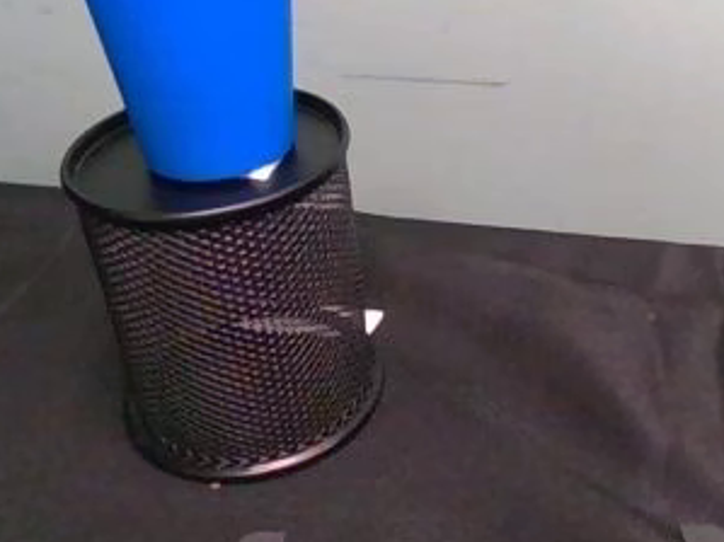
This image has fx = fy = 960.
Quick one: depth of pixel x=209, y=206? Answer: 251 millimeters.
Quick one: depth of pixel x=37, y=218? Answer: 457 millimeters.
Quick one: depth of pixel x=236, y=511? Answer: 292 millimeters.
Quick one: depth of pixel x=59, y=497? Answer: 303 millimeters.
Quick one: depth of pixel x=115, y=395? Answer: 343 millimeters.
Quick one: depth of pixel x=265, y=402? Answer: 288 millimeters.
